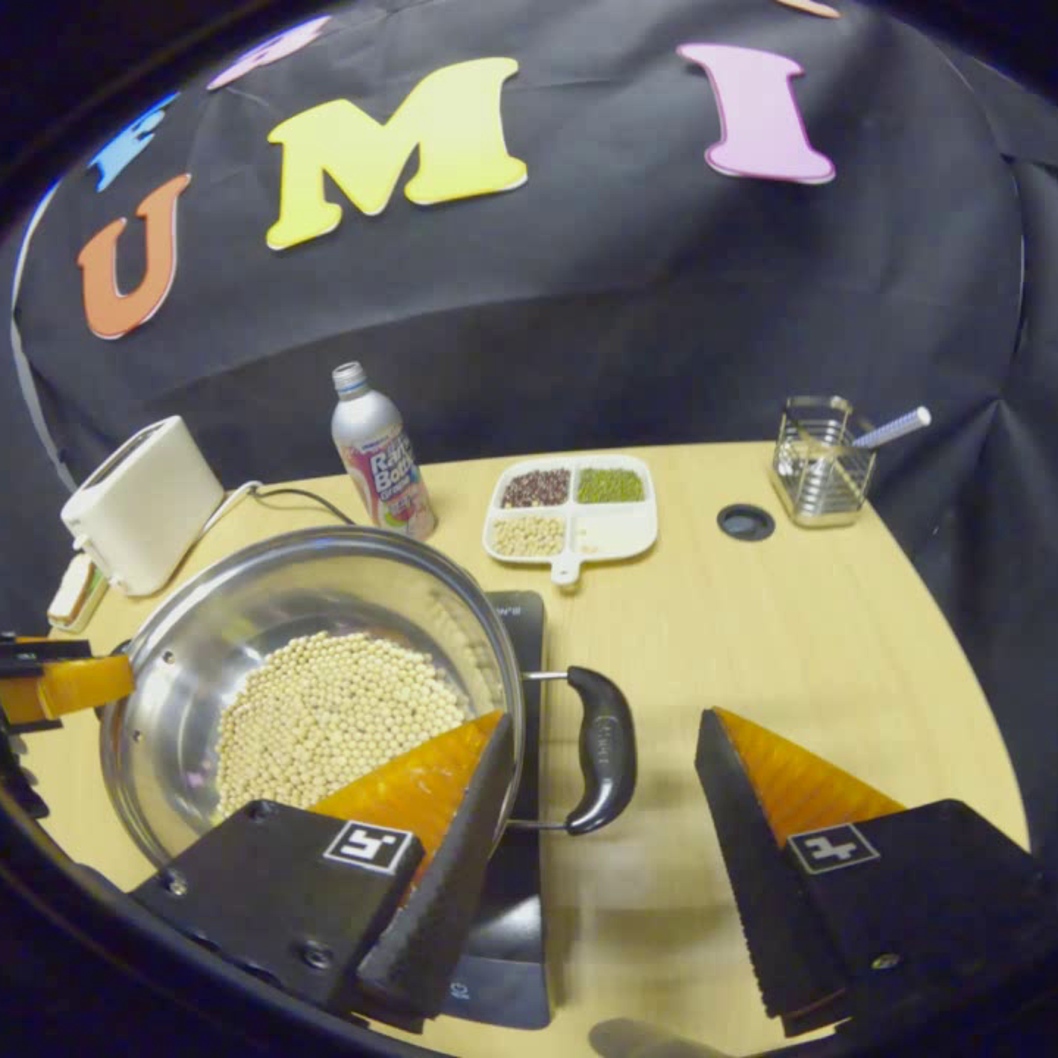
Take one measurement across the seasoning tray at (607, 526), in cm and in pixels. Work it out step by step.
True span: about 15.9 cm
Edge pixels: (484, 526), (656, 516)
Span in the image = sqrt((656 - 484)^2 + (526 - 516)^2) = 172 px
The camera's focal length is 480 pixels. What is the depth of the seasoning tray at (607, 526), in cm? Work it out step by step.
Distance = focal length * true span / span in the image = 480 * 15.9 / 172 = 44.4 cm
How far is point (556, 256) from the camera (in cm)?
47.0
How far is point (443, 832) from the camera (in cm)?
7.8
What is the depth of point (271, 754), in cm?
19.9
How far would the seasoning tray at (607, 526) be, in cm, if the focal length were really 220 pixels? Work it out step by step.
Distance = focal length * true span / span in the image = 220 * 15.9 / 172 = 20.3 cm
